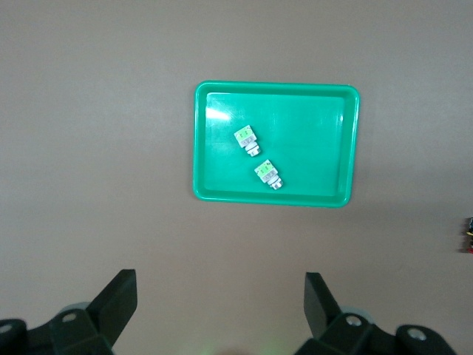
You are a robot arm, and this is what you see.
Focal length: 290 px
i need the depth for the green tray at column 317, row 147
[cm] 61.8 cm from the camera.
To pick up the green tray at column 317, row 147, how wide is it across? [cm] 33.9 cm
